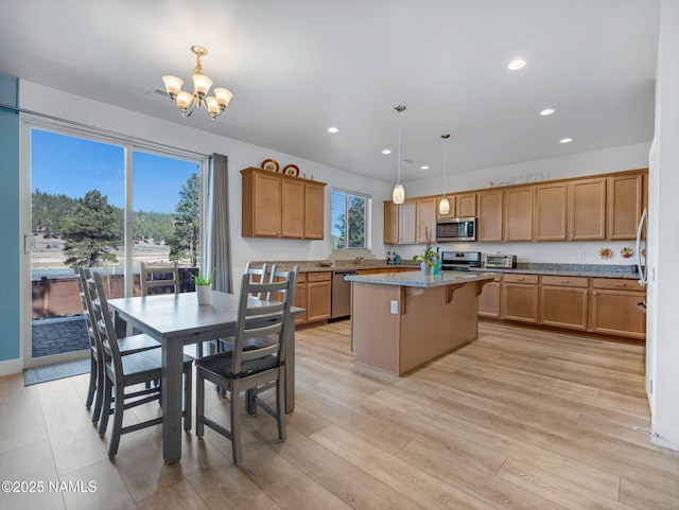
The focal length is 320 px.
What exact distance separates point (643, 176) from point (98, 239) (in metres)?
7.24

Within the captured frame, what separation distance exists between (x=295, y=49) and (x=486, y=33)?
58.4 inches

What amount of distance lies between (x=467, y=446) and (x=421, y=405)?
1.84 ft

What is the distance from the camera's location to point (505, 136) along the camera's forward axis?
4.49m

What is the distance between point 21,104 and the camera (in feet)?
10.4

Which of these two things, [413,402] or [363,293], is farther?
[363,293]

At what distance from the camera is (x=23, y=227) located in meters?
3.24

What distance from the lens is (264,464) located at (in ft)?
6.05

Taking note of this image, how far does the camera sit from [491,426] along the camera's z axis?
7.49 ft

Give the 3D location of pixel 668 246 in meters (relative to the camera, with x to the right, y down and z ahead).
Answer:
(2.14, -0.06, 2.07)

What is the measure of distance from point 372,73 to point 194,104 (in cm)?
205

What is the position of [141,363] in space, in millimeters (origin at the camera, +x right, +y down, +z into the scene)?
(-1316, 720, 2121)

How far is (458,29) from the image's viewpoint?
2352mm

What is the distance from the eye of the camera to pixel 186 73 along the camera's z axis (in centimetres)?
300

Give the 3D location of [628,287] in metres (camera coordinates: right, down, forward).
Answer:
(4.00, 0.45, 4.41)

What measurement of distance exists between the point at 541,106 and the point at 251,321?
3.84 meters

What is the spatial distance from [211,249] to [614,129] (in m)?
5.65

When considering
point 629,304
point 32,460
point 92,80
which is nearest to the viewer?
point 32,460

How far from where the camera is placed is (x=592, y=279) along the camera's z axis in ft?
15.3

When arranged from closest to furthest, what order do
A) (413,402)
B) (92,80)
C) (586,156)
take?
1. (413,402)
2. (92,80)
3. (586,156)

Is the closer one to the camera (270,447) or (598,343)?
(270,447)

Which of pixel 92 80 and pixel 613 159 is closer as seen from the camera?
pixel 92 80

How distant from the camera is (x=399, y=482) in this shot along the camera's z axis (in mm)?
1718
